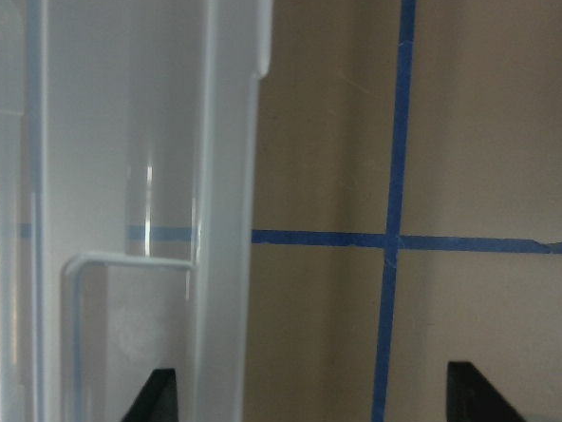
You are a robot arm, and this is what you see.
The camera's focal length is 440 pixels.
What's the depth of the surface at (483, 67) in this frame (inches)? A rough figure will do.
12

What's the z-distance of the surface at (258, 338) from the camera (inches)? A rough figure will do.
13

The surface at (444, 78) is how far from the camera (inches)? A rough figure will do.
12

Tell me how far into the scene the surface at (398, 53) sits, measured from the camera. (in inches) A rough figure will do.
12

